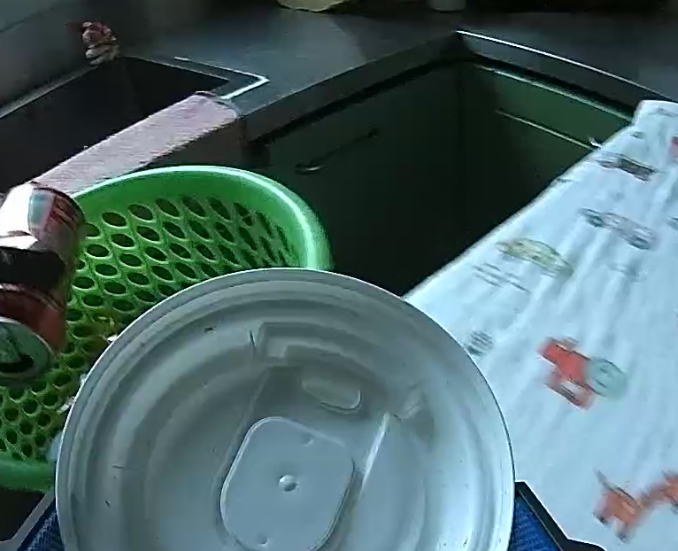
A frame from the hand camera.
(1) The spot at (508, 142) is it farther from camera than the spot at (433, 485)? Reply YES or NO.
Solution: YES
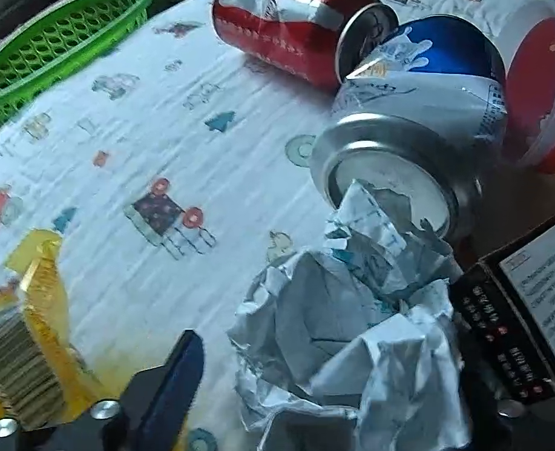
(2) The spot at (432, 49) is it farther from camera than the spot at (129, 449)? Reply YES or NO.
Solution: YES
